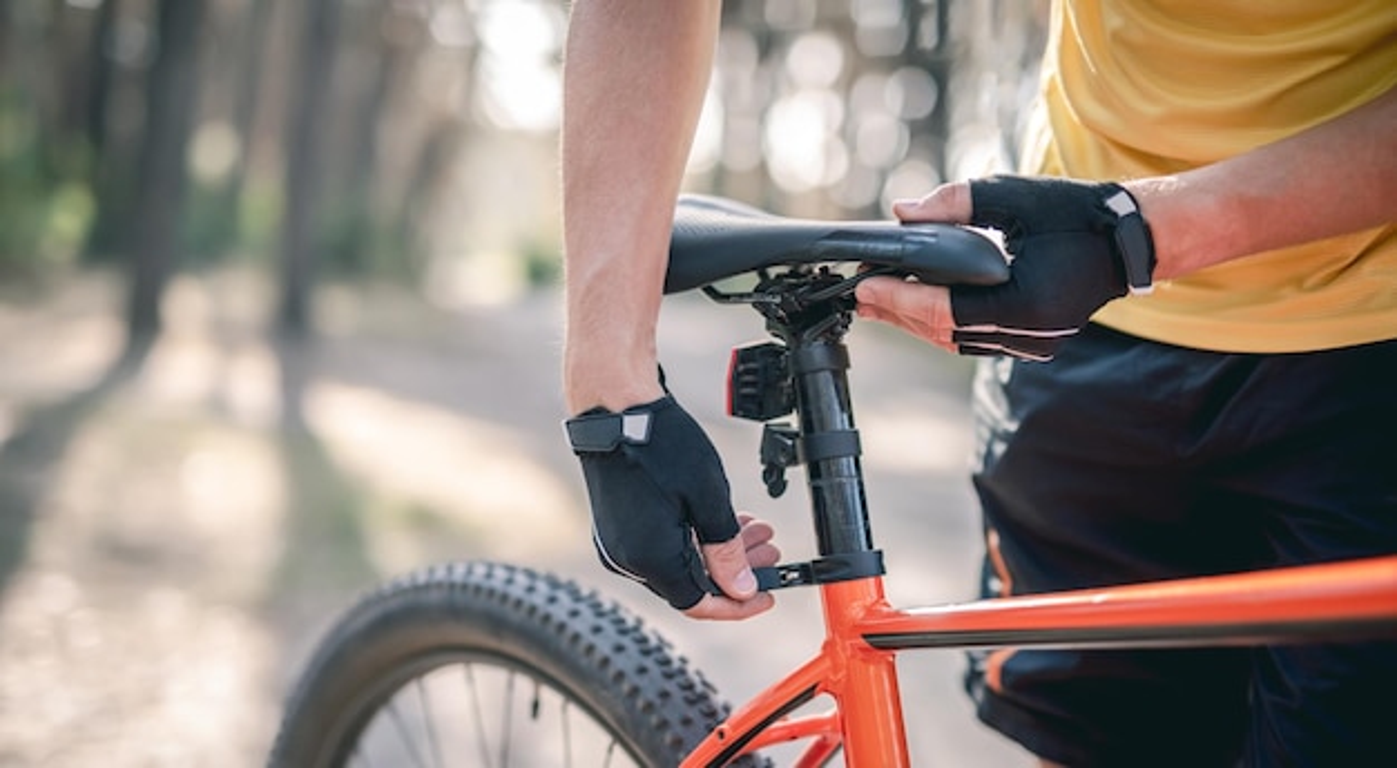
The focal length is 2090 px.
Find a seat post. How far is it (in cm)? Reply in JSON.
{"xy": [831, 440], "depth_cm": 126.4}
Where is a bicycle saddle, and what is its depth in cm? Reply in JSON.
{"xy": [804, 240], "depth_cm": 122.5}
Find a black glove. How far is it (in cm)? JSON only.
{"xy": [654, 496], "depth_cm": 123.7}
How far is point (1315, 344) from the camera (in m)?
1.311
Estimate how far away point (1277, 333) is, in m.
1.328
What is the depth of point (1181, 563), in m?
1.428
